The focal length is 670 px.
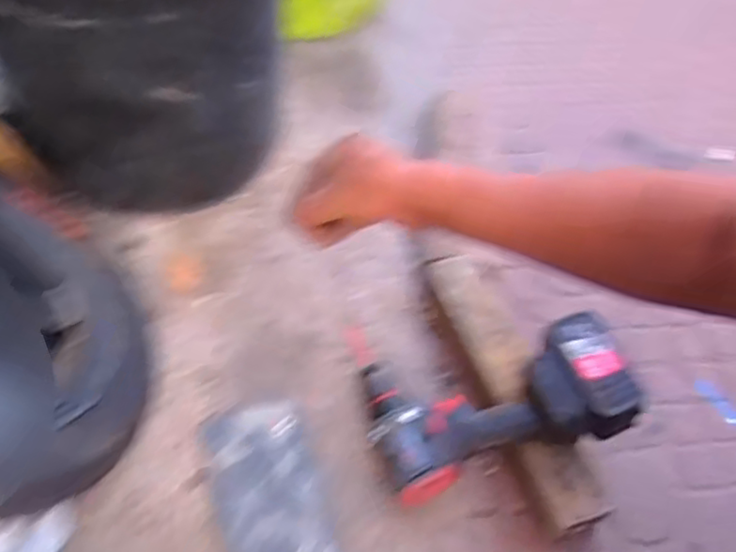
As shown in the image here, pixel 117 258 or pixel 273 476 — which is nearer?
pixel 273 476

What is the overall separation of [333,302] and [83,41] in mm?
359

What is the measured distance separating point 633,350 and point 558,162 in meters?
0.335

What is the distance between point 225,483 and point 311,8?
689mm

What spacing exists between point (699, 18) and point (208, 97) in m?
1.029

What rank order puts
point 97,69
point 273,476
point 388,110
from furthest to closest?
point 388,110 → point 97,69 → point 273,476

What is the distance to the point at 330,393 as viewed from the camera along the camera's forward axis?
2.287 feet

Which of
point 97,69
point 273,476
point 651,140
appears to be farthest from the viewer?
point 651,140

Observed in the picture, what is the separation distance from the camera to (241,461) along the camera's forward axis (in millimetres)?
483

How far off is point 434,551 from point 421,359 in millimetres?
206

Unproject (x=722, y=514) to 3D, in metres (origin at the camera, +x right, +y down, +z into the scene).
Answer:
(0.373, 0.252, 0.695)

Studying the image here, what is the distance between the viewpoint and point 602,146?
1023 millimetres

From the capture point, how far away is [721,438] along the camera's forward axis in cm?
74.5

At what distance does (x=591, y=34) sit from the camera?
1187 mm

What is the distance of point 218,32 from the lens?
0.617m

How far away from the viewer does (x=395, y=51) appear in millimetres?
1033

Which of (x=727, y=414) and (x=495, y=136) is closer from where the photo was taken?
(x=727, y=414)

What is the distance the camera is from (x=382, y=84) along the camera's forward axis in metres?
0.986

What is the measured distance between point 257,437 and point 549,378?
11.32 inches

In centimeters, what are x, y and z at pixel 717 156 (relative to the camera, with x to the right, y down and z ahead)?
(53.9, -18.5, 101.8)

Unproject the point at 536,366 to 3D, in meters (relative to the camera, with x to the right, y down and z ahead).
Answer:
(0.162, 0.087, 0.643)

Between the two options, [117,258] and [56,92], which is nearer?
[56,92]

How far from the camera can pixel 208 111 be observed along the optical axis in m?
0.692
